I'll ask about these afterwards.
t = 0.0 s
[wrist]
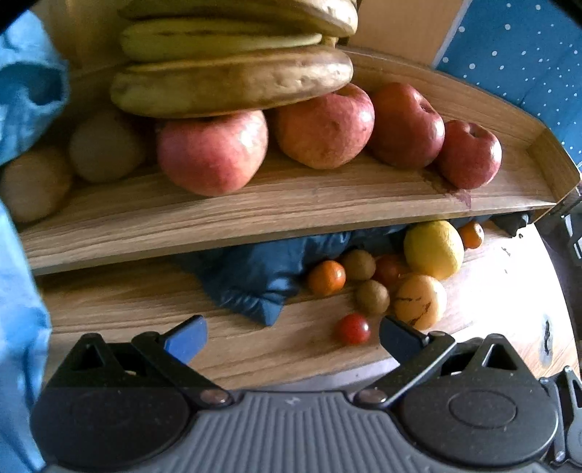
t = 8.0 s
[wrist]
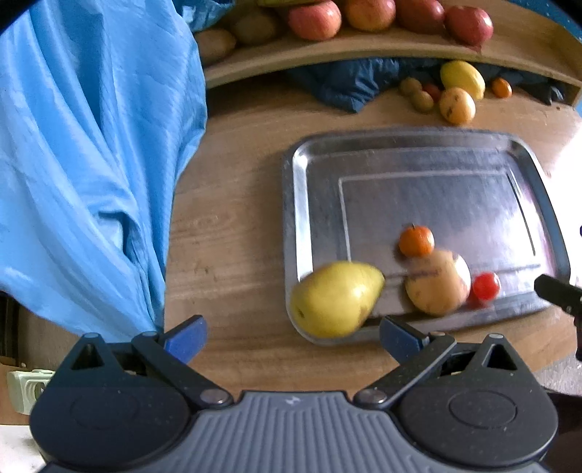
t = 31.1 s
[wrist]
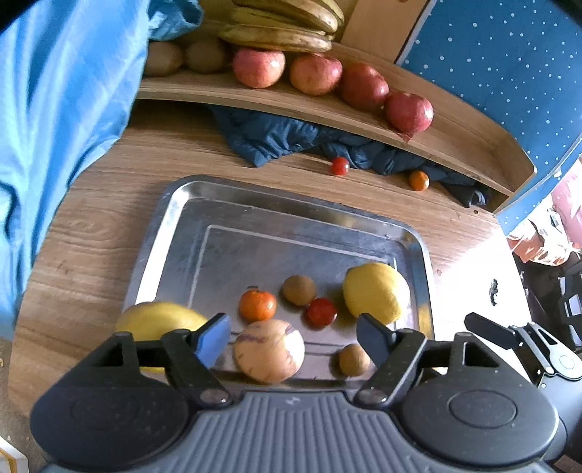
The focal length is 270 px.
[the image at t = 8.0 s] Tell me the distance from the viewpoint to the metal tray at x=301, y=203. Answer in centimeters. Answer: Approx. 24.5 cm
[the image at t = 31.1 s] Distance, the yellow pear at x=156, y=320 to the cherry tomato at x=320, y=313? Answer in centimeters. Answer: Approx. 13.3 cm
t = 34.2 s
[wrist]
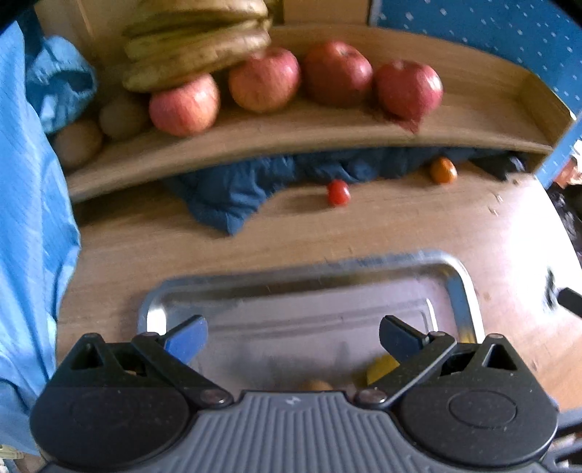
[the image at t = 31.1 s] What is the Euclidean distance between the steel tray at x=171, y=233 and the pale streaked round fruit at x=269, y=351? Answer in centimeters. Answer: Approx. 14.8 cm
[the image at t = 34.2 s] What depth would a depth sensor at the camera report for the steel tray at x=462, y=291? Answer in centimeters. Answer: Approx. 21.4 cm
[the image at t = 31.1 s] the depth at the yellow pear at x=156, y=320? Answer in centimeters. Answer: Approx. 15.4 cm
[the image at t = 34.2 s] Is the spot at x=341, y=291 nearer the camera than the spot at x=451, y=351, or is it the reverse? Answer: The spot at x=451, y=351
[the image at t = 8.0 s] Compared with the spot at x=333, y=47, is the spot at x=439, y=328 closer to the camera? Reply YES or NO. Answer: YES
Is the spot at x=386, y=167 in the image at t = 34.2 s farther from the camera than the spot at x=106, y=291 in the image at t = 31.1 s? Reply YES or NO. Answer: YES
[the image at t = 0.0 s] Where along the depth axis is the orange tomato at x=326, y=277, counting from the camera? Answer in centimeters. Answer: Approx. 19.8 cm
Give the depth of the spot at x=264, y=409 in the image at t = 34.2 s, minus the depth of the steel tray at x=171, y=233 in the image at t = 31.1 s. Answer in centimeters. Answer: -18.5 cm
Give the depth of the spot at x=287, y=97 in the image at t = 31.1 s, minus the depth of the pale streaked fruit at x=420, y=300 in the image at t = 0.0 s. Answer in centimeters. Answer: 11.1 cm
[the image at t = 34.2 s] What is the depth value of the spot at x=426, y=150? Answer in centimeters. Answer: Approx. 25.5 cm
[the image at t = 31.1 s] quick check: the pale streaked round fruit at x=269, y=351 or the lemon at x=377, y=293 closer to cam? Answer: The pale streaked round fruit
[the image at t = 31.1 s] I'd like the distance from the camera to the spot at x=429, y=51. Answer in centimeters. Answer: Approx. 28.6 cm
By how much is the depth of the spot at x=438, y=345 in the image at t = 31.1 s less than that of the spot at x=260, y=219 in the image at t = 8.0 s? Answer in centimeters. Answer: 17.2 cm
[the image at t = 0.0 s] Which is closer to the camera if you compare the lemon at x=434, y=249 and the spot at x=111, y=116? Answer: The spot at x=111, y=116
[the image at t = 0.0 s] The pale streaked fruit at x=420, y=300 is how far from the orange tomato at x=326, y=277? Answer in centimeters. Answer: Approx. 7.6 cm
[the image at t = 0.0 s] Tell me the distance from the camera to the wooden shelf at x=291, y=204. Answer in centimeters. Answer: Approx. 17.1 cm
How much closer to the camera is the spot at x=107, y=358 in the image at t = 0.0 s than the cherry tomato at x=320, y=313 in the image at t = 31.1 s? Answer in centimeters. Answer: 16.0 cm
